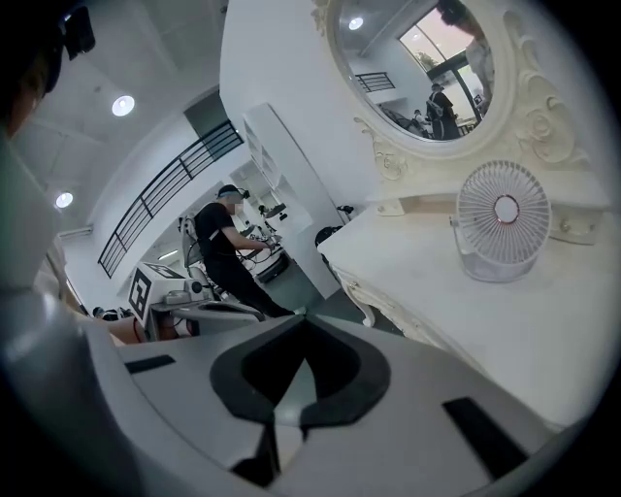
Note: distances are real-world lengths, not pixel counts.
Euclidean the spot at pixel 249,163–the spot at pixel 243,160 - 21 cm.
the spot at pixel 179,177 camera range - 298 cm.
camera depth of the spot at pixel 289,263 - 313 cm.
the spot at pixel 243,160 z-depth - 322 cm.
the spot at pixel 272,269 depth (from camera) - 299 cm.
